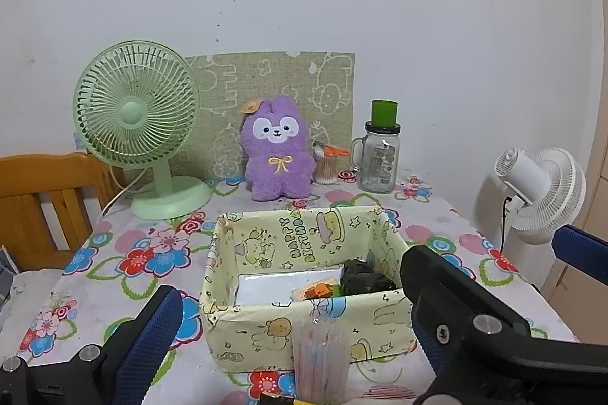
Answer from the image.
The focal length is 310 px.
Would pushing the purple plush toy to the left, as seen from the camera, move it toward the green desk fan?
yes

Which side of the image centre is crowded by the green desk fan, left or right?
left

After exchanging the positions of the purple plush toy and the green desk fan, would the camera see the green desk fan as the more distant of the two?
yes

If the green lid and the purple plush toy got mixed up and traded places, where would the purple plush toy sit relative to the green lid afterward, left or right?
right

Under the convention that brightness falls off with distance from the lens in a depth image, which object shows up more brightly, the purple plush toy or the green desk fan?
the green desk fan

